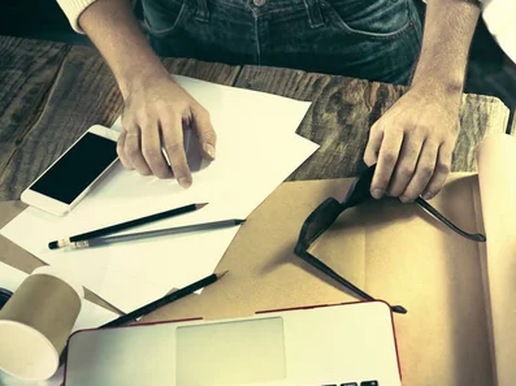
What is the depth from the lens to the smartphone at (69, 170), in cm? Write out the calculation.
Edges: (37, 208), (116, 132)
Physical size across the line of sight ≈ 15.3 cm
Size in the image = √((116 - 37)² + (208 - 132)²) = 110 px
Focal length ≈ 770 px
Depth = focal length × physical size / size in the image = 770 × 15.3 / 110 = 107.1 cm
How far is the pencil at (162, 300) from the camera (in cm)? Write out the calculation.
Edges: (107, 327), (226, 272)
Physical size across the line of sight ≈ 15.9 cm
Size in the image = √((226 - 107)² + (327 - 272)²) = 131 px
Depth = focal length × physical size / size in the image = 770 × 15.9 / 131 = 93.5 cm
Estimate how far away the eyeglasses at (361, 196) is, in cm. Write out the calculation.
Edges: (363, 168), (484, 242)
Physical size across the line of sight ≈ 17.9 cm
Size in the image = √((484 - 363)² + (242 - 168)²) = 142 px
Depth = focal length × physical size / size in the image = 770 × 17.9 / 142 = 97.1 cm
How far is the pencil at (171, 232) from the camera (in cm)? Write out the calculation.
Edges: (79, 244), (245, 220)
Physical size across the line of sight ≈ 21.7 cm
Size in the image = √((245 - 79)² + (244 - 220)²) = 168 px
Depth = focal length × physical size / size in the image = 770 × 21.7 / 168 = 99.5 cm
